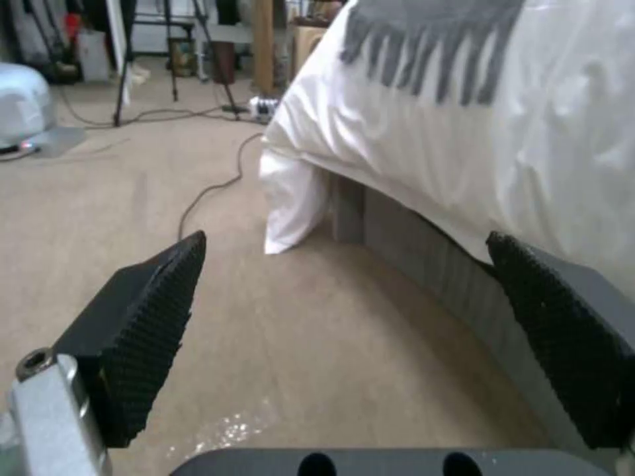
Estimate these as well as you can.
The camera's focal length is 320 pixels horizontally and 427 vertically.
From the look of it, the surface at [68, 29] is 238.6 centimetres from the camera.
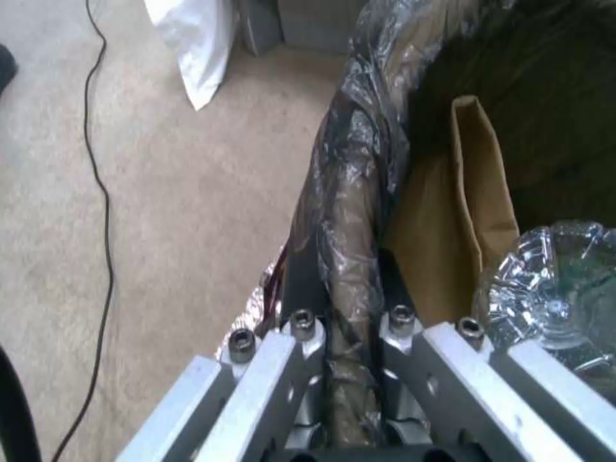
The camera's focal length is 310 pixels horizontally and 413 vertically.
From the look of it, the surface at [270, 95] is 79.9 centimetres from the camera.
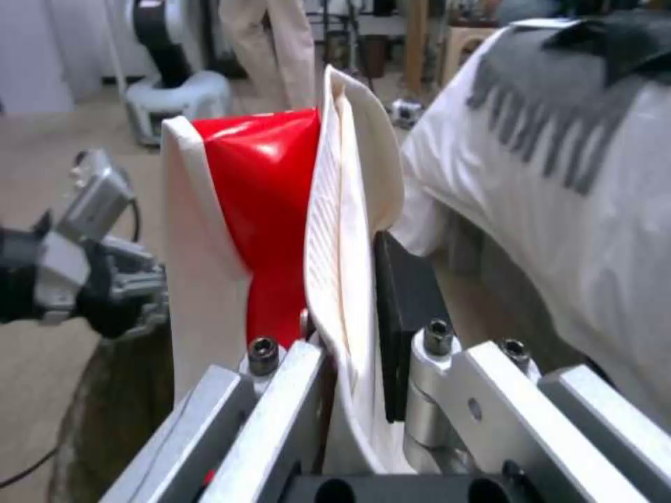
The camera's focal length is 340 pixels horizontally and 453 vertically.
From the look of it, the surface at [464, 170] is 83.3 centimetres from the camera.
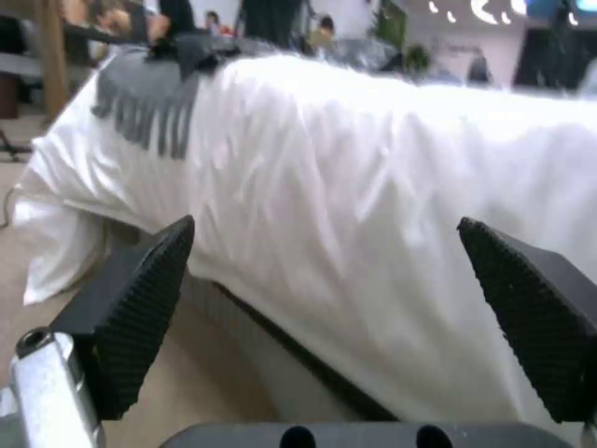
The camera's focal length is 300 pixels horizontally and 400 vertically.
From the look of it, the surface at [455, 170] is 29.9 centimetres from the camera.
